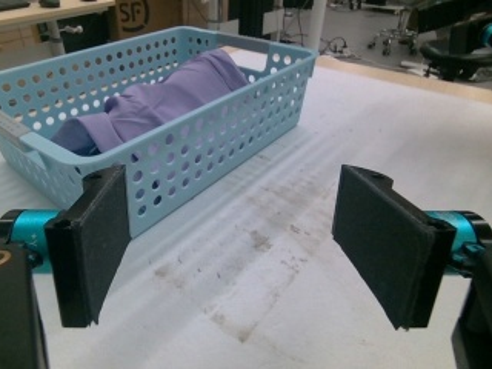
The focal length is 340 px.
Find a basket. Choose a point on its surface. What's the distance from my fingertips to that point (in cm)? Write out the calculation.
Where the fingertips would meet: pixel (231, 206), depth ≈ 11.4 cm
Basket: pixel (177, 159), depth ≈ 24.7 cm
Forward = object depth - fingertip depth = 24.7 - 11.4 = 13.3 cm
Right of the fingertips ≈ -2.9 cm
Down from the fingertips ≈ -2.6 cm
Straight-line distance = sqrt(forward^2 + right^2 + down^2) = sqrt(13.3^2 + (-2.9)^2 + (-2.6)^2) = 13.9 cm
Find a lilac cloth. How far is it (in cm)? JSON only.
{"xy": [208, 77], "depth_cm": 35.7}
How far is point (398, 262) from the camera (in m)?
0.08
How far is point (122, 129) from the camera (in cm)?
27.3
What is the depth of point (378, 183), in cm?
8.9
